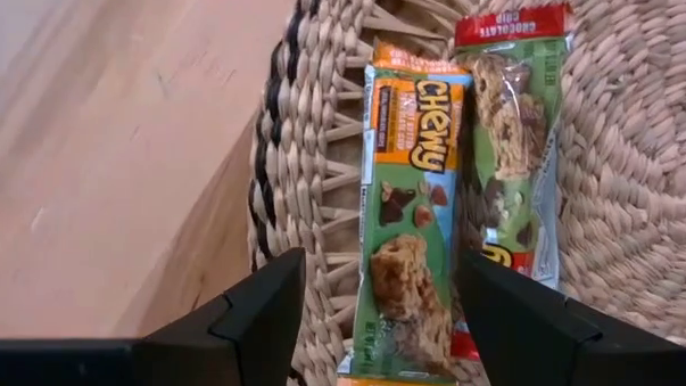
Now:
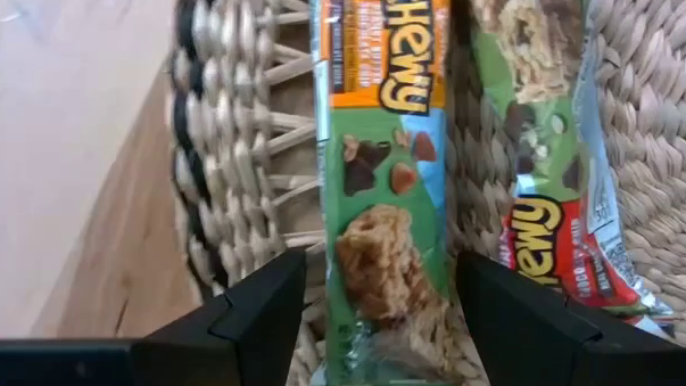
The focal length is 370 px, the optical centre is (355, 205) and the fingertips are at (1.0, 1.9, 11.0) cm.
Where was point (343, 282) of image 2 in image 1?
[372, 290]
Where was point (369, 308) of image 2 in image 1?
[390, 310]
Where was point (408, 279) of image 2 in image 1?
[421, 291]
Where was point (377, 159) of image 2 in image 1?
[404, 201]
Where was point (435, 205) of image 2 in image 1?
[444, 239]
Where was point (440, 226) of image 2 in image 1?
[446, 255]
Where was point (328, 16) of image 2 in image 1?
[378, 99]
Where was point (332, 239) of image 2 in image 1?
[367, 257]
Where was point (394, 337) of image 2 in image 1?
[407, 335]
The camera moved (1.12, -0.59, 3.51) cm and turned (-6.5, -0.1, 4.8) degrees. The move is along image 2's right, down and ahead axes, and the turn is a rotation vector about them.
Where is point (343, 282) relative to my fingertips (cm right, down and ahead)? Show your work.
Same point in image 1: (372, 290)
Lens distortion: small
With the camera's turn undone = (372, 290) rotated by (6.5, 0.1, -4.8) degrees = (378, 245)
Disparity in y = 245 − 282 = -37 px
Pixels from centre = 245 − 205 = 40 px
Depth = (focal length × move down − pixels from centre × move ahead) / disparity = (370 × (-0.59) − 40 × 3.51) / (-37) = (-218.3 − 140.4) / (-37) = -358.7 / (-37) = 9.7 cm
Right of the camera = (x − centre x) × depth / focal length = (343 − 355) × 9.7 / 370 = -0.3 cm
Down from the camera = (y − centre y) × depth / focal length = (282 − 205) × 9.7 / 370 = 2.0 cm
From the fingertips = (right, down, depth) − fingertips = (-0.3, 2.0, 9.7) − (1.0, 1.9, 11.0) = (-1.3, 0.1, -1.3) cm
Would the fingertips close on that exact spot? yes
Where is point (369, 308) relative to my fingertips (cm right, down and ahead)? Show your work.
Same point in image 1: (390, 310)
Lens distortion: small
With the camera's turn undone = (390, 310) rotated by (6.5, 0.1, -4.8) degrees = (397, 263)
Disparity in y = 263 − 308 = -45 px
Pixels from centre = 263 − 205 = 58 px
Depth = (focal length × move down − pixels from centre × move ahead) / disparity = (370 × (-0.59) − 58 × 3.51) / (-45) = (-218.3 − 203.58) / (-45) = -421.88 / (-45) = 9.4 cm
Right of the camera = (x − centre x) × depth / focal length = (369 − 355) × 9.4 / 370 = 0.4 cm
Down from the camera = (y − centre y) × depth / focal length = (308 − 205) × 9.4 / 370 = 2.6 cm
From the fingertips = (right, down, depth) − fingertips = (0.4, 2.6, 9.4) − (1.0, 1.9, 11.0) = (-0.6, 0.7, -1.6) cm
Would the fingertips close on that exact spot? yes
